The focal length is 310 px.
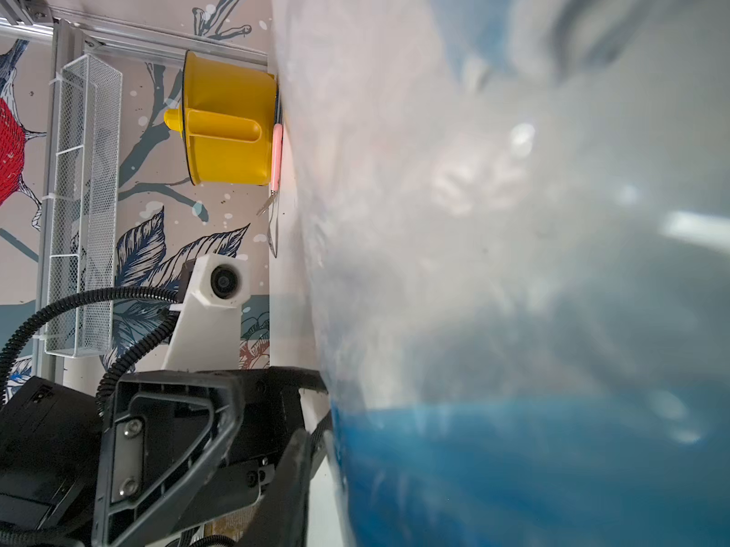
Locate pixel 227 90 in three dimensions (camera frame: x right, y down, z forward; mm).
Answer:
(-182, -226, 387)

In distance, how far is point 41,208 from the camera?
18.20 inches

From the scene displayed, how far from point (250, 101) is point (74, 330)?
0.44m

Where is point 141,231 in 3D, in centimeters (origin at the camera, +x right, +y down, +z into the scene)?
(-43.6, -7.6, 56.0)

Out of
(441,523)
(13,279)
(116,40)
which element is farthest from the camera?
(116,40)

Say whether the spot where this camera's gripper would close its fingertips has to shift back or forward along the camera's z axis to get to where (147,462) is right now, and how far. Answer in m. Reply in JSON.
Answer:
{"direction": "forward", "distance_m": 0.030}

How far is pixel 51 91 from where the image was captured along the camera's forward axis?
473 mm

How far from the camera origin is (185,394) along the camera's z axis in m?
0.12

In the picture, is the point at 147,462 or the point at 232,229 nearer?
the point at 147,462

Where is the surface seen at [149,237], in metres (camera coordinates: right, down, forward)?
(-0.422, -0.066, 0.565)

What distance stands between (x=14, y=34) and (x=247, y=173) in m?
0.51

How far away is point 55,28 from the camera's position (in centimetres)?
48.3

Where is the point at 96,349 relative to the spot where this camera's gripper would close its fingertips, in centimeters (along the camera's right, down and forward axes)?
(-42.7, 6.6, 36.6)

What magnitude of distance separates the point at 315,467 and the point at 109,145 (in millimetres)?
613

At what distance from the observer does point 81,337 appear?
0.46 meters

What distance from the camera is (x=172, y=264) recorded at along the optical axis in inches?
22.75

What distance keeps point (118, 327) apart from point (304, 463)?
64.0cm

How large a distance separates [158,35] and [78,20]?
12.8cm

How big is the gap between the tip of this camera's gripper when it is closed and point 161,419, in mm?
94

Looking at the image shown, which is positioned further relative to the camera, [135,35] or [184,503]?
[135,35]

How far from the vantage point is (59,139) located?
0.46 m

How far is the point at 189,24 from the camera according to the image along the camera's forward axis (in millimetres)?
553

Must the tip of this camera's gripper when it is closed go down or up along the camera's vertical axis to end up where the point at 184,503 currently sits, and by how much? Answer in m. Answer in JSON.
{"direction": "down", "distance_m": 0.033}

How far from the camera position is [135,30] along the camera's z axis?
540 millimetres

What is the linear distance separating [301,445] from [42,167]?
73.8 centimetres

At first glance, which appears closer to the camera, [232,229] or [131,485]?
[131,485]

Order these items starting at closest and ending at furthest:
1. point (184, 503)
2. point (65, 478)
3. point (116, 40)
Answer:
1. point (184, 503)
2. point (65, 478)
3. point (116, 40)
